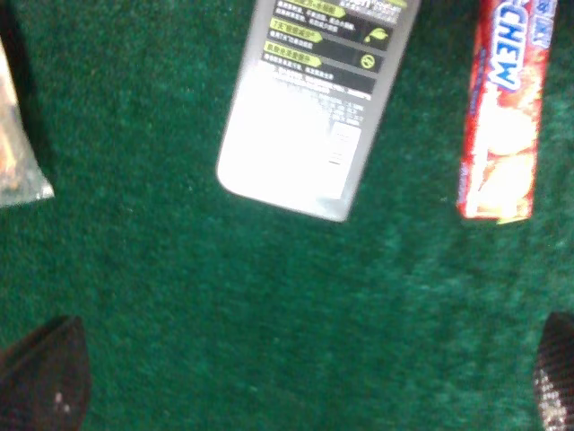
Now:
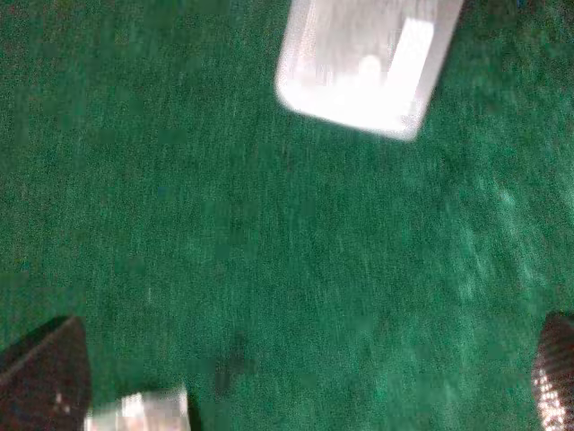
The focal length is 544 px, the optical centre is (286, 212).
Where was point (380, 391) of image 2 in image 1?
out of view
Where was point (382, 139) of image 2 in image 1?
out of view
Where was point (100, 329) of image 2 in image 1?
out of view
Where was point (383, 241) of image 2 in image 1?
out of view
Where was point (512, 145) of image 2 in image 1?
out of view
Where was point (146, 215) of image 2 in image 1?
out of view
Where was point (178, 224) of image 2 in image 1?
out of view
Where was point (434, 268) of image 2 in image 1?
out of view
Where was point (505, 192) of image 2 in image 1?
out of view
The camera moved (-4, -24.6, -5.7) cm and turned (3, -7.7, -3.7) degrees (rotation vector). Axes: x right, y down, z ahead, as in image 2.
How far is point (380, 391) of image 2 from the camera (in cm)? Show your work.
In image 1: out of view, so can't triangulate
Depth by eye ≈ 28.8 cm
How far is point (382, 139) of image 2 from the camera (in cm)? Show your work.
In image 1: out of view, so can't triangulate
Depth by eye ≈ 25.1 cm
